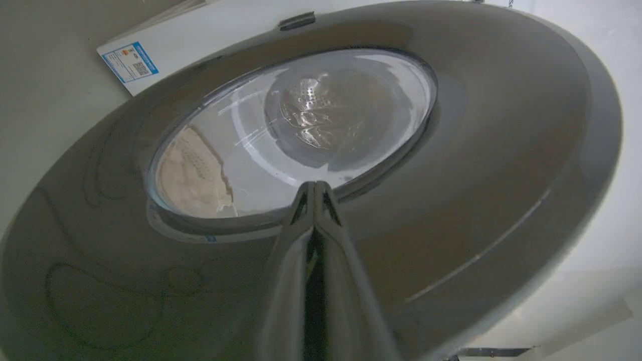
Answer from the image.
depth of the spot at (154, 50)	52.6 cm
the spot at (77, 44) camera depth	47.0 cm
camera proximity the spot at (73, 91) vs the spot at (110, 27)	The spot at (73, 91)
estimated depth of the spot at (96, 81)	50.5 cm
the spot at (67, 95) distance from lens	45.3 cm
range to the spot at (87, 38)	48.8 cm
